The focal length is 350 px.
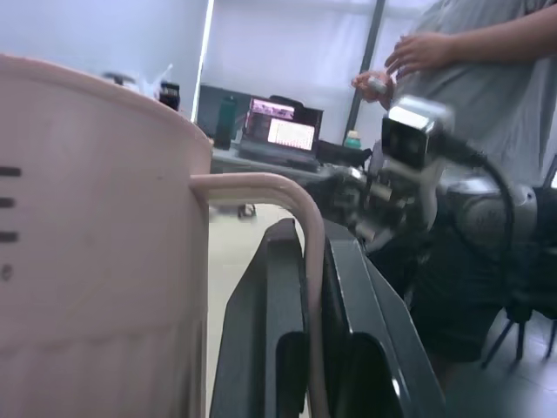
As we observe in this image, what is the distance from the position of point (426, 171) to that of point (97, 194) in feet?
0.813

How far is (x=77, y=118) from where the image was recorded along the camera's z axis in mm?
64

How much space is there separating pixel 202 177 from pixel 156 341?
0.038m

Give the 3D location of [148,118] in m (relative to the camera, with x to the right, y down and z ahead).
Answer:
(-0.027, -0.019, 0.072)

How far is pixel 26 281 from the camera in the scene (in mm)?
61

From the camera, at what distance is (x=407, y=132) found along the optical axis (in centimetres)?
26.0

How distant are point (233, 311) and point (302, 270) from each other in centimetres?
1.6

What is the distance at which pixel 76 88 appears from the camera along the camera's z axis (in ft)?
0.206

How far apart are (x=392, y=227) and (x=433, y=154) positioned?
0.068 m

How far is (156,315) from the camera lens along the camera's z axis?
0.242ft

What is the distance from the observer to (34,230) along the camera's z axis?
61mm

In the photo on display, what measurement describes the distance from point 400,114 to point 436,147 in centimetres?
3.8

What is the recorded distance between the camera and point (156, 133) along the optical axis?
0.240 ft

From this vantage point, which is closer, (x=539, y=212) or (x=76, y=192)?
(x=76, y=192)

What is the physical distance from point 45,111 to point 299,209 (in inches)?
2.04

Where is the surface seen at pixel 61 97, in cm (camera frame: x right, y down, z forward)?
(-4.0, -2.1, 6.2)

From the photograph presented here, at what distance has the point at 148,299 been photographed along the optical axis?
0.238 ft

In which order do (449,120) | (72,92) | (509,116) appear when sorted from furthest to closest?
(509,116) > (449,120) > (72,92)

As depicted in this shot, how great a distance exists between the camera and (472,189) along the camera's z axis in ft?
1.023

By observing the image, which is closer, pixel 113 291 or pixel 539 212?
pixel 113 291

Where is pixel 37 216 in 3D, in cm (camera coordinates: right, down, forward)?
(-4.4, 0.1, 6.2)

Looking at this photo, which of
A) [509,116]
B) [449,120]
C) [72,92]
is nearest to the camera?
[72,92]
